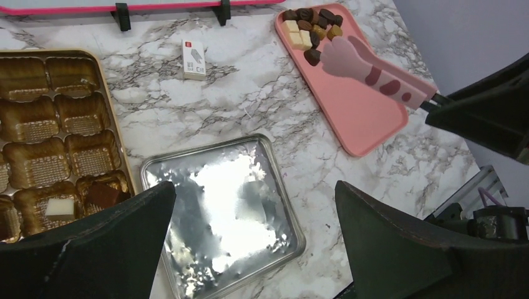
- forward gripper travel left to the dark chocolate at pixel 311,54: 15 inches.
